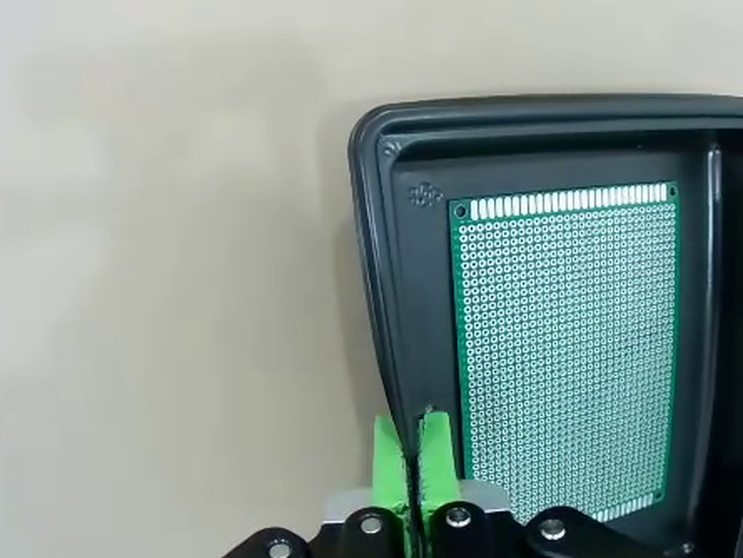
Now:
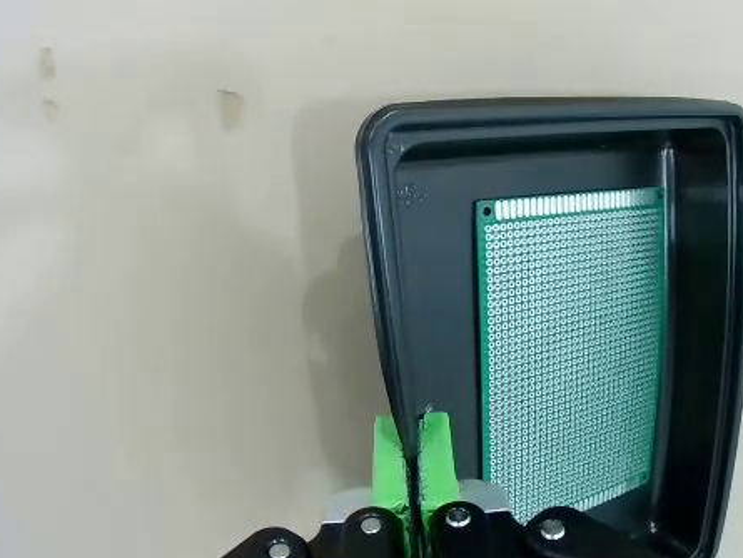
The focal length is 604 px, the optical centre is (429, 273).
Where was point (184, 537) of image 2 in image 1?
out of view
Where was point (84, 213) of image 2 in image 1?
out of view
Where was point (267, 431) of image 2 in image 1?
out of view
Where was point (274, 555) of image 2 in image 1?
on the gripper
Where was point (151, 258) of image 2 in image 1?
out of view
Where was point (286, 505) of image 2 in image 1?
out of view
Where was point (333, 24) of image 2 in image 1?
out of view
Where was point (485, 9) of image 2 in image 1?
out of view
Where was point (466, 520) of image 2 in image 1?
on the gripper
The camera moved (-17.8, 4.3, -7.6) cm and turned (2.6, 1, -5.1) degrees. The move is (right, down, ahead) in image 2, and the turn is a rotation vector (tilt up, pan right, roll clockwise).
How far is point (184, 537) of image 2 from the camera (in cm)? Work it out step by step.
Same point in image 1: out of view, so can't triangulate
Depth ≈ 17.6 cm
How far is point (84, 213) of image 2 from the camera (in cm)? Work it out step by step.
Same point in image 1: out of view, so can't triangulate
Depth ≈ 15.3 cm
